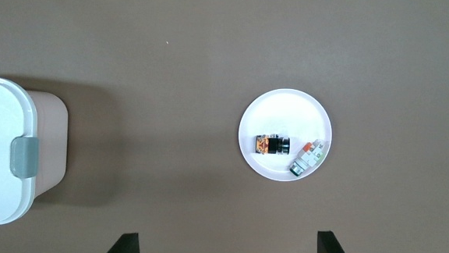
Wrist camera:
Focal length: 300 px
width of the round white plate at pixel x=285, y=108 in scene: 186 mm.
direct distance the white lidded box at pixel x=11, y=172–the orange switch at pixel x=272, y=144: 441 mm.
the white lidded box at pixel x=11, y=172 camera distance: 475 mm.
